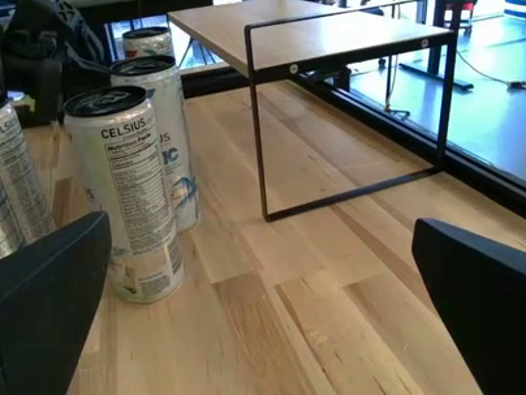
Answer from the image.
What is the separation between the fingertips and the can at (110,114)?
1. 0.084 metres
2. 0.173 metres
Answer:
2.
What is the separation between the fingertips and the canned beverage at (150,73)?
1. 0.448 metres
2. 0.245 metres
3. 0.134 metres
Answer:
2.
